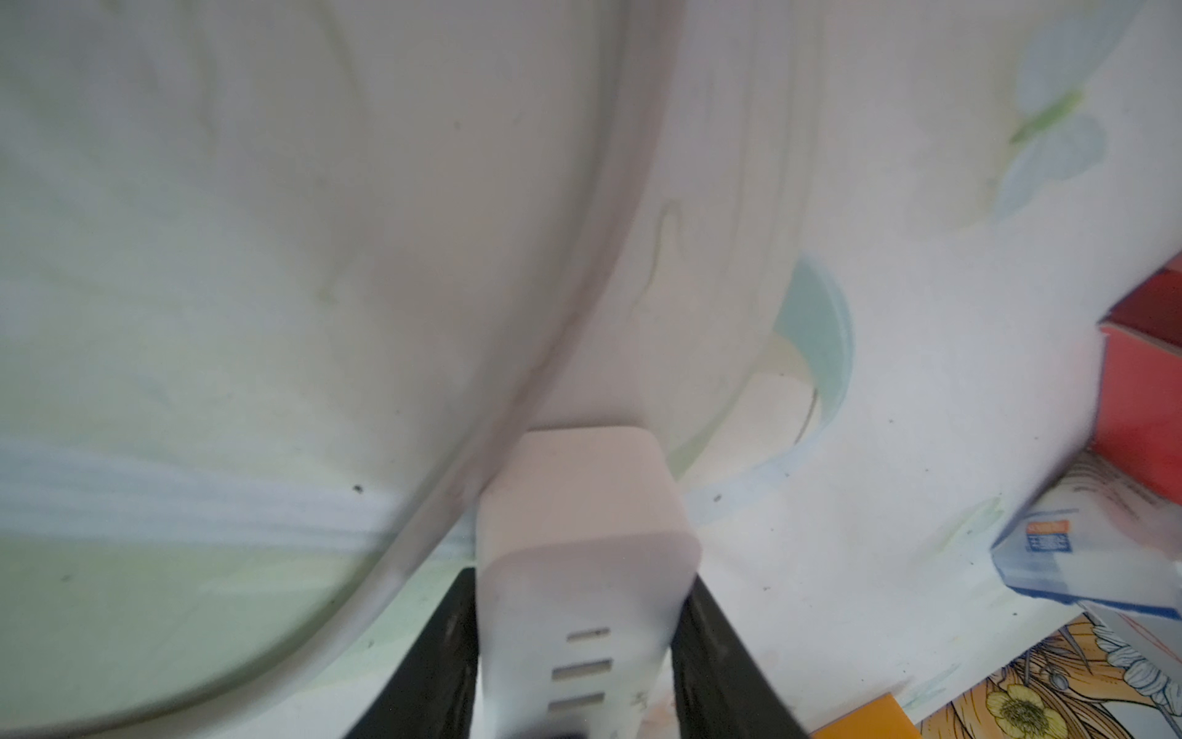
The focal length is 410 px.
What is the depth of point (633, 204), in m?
0.069
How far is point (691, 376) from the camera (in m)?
0.092
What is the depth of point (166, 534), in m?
0.073
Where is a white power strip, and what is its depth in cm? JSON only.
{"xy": [576, 505], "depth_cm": 7.3}
